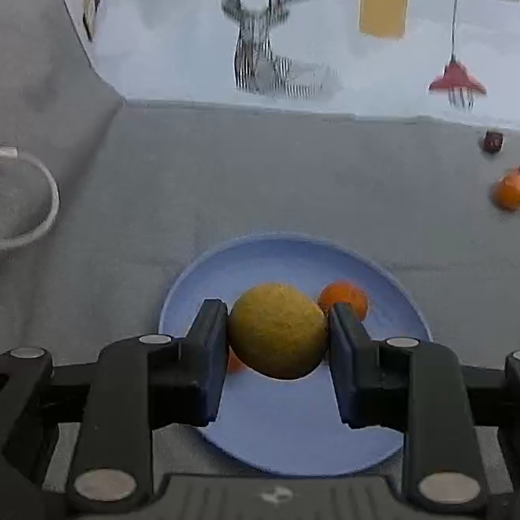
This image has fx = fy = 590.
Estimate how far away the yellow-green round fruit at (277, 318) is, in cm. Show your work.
Real size ~ 2.3 cm
Edge pixels: (274, 378), (280, 284)
Apparent size = sqrt((280 - 274)**2 + (378 - 284)**2) = 94 px
Distance from the camera = focal length * real size / apparent size = 590 * 2.3 / 94 = 14.4 cm
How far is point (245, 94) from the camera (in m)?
0.645
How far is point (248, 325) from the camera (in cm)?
13.6
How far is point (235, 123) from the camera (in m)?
0.612
